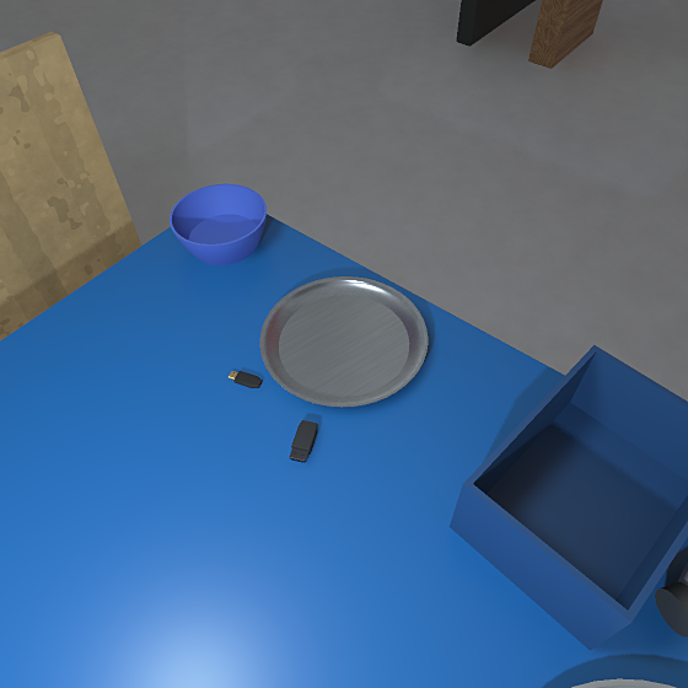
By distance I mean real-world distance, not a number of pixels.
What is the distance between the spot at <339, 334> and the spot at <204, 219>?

approximately 23 centimetres

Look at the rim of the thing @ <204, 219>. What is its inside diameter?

approximately 10 centimetres

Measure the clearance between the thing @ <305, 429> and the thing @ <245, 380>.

approximately 6 centimetres

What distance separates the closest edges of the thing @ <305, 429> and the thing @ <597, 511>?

approximately 12 centimetres

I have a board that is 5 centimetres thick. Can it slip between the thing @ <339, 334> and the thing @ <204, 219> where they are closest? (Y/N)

Y

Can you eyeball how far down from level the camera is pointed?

approximately 51°

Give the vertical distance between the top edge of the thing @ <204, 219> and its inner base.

approximately 3 centimetres

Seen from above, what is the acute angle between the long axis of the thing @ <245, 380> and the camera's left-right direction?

approximately 22°

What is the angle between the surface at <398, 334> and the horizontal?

approximately 0°

